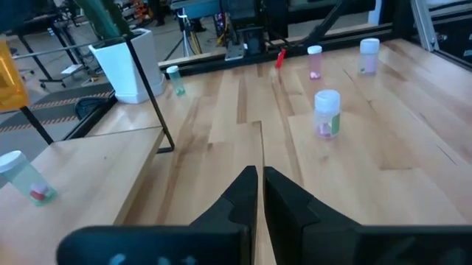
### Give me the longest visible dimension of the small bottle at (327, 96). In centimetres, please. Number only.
6.8

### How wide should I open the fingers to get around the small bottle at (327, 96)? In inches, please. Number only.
1.2

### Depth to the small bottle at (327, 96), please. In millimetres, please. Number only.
309

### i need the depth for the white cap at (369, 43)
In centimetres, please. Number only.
44.5

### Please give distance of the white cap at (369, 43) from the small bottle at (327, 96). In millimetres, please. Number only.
225

